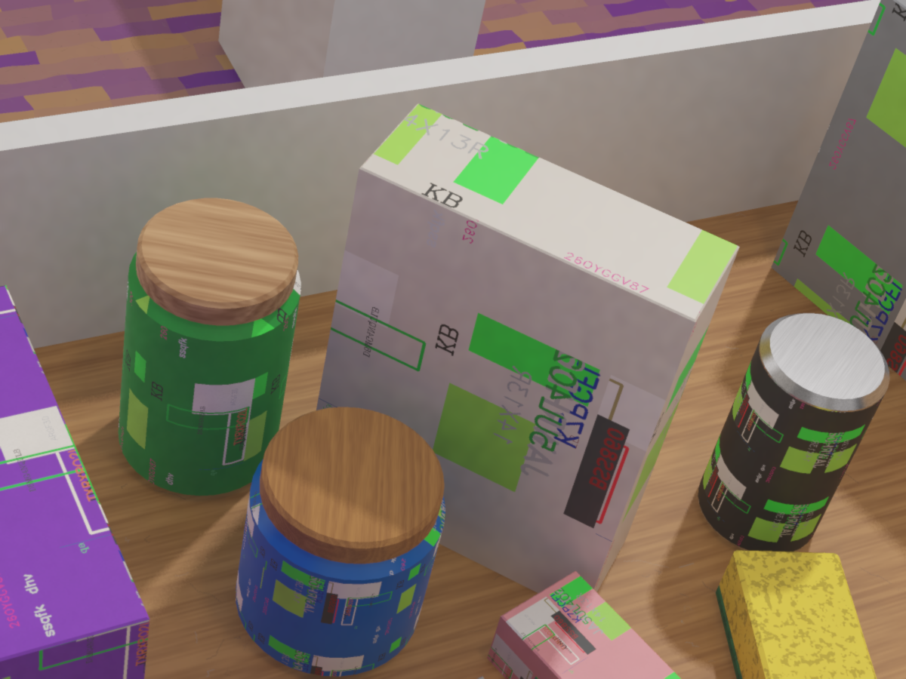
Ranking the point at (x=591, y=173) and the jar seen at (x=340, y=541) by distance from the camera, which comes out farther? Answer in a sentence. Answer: Comparing the point at (x=591, y=173) with the jar seen at (x=340, y=541), the object at greater depth is the point at (x=591, y=173).
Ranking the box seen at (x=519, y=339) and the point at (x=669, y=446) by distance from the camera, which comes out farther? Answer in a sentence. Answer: Comparing the box seen at (x=519, y=339) with the point at (x=669, y=446), the object at greater depth is the point at (x=669, y=446).
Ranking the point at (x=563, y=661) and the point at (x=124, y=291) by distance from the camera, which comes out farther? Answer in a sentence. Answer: Comparing the point at (x=563, y=661) with the point at (x=124, y=291), the object at greater depth is the point at (x=124, y=291).
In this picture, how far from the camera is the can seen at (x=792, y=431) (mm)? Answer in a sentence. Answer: The can seen at (x=792, y=431) lies at roughly 876 mm from the camera.
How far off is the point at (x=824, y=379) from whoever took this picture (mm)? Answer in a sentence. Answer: From the viewpoint of this photo, the point at (x=824, y=379) is 868 mm away.
